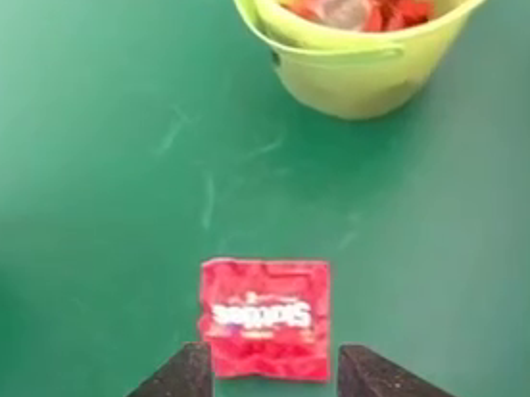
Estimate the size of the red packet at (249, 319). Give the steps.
True span ≈ 7.7 cm
Endpoints: (200, 318), (327, 321)
Span in pixels = sqrt((327 - 200)^2 + (321 - 318)^2) = 127 px
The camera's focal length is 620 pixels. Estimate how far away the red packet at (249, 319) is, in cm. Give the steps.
Distance from the camera = focal length * true span / span in pixels = 620 * 7.7 / 127 = 37.6 cm
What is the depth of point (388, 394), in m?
0.084
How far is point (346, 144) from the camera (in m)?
0.409
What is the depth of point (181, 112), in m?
0.430
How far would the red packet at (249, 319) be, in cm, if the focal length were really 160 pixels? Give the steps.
Distance from the camera = focal length * true span / span in pixels = 160 * 7.7 / 127 = 9.7 cm
